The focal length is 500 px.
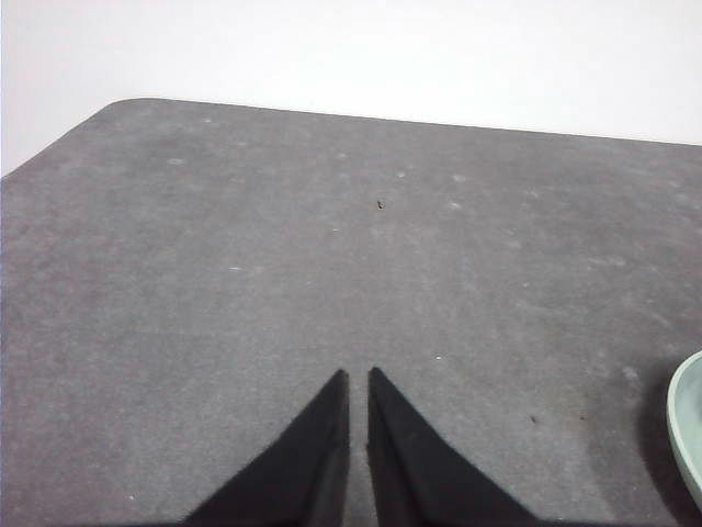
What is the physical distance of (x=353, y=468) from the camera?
236mm

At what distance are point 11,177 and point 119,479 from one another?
0.361 m

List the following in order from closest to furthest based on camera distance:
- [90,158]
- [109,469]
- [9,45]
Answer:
1. [109,469]
2. [90,158]
3. [9,45]

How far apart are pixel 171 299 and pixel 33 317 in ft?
0.258

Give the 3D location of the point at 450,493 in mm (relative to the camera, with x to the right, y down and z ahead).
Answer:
(13, 33, 72)

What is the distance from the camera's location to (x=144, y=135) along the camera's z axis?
1.887ft

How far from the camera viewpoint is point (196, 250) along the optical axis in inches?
15.04

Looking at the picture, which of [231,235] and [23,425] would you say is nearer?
[23,425]

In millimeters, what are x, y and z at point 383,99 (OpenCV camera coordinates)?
(34, -232, 703)

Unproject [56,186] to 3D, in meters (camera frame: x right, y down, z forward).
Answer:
(-0.272, -0.070, 0.449)

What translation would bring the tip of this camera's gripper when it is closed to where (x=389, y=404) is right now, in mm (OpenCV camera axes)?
(5, -1, -22)

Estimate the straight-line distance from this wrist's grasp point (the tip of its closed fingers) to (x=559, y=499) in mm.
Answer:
164

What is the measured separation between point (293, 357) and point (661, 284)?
304 millimetres

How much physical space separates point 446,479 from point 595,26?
2.400ft

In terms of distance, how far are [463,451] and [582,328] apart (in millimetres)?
147

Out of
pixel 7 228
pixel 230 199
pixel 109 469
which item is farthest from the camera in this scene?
pixel 230 199

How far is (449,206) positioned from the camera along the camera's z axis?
48.9 cm

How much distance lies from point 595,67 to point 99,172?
0.631 meters

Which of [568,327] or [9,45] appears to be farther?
[9,45]

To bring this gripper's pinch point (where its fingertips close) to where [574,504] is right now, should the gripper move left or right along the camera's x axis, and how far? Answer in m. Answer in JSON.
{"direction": "right", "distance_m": 0.098}

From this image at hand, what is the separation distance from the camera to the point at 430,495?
71 mm

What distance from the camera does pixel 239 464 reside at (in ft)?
0.761

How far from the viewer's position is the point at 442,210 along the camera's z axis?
0.483 metres

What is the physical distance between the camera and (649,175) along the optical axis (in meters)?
0.617

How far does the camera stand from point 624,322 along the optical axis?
354mm

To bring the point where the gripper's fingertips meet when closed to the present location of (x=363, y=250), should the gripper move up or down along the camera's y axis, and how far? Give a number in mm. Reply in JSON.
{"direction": "up", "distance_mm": 40}
